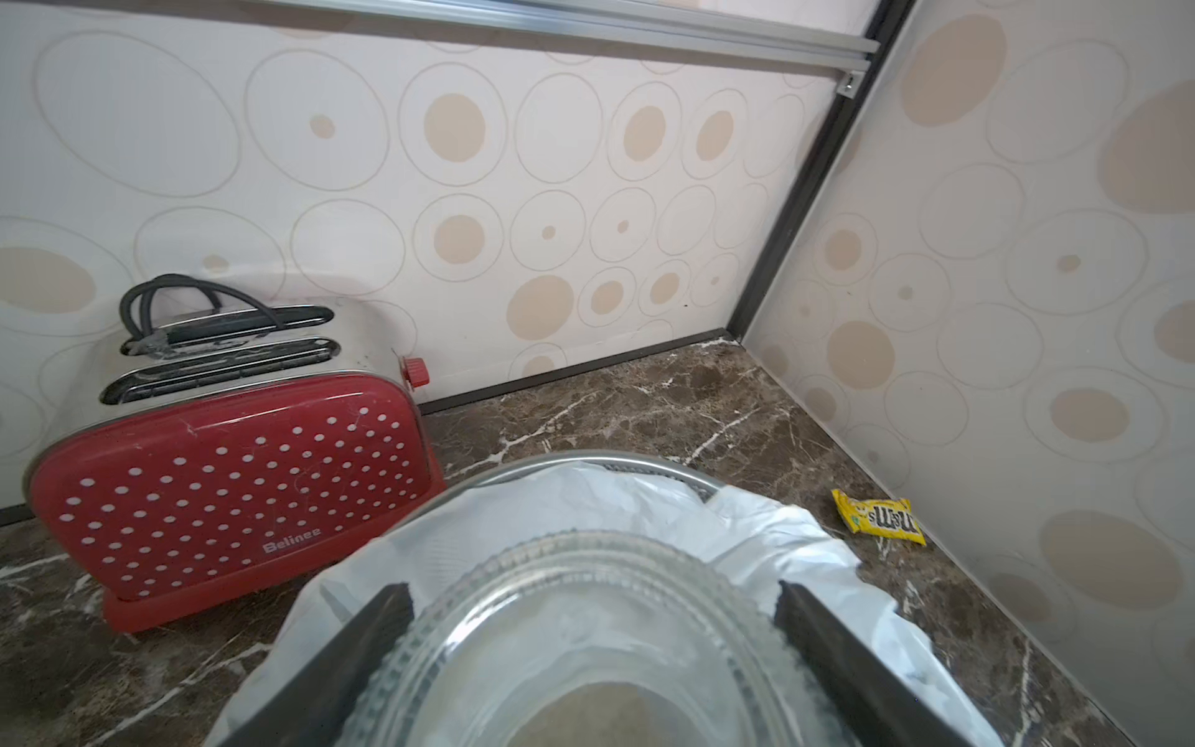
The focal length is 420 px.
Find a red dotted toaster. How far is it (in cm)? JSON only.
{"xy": [230, 460], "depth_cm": 31.4}
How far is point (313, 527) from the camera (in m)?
0.38
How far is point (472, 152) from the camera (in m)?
0.43
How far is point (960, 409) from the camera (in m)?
0.56
